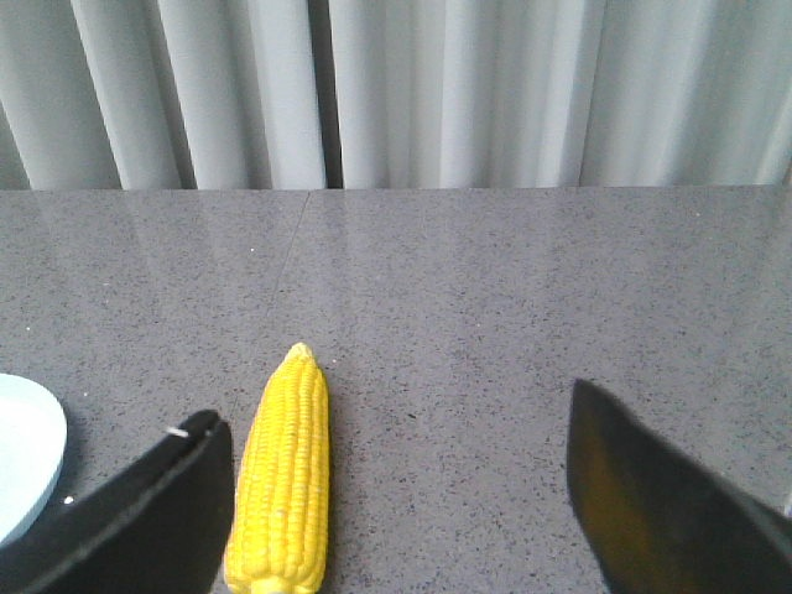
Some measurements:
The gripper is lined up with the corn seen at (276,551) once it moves 0.057 metres to the left and 0.145 metres down.
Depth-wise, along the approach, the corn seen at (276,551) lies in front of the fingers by 0.124 metres.
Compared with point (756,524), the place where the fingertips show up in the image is higher.
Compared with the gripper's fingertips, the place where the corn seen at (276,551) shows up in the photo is lower.
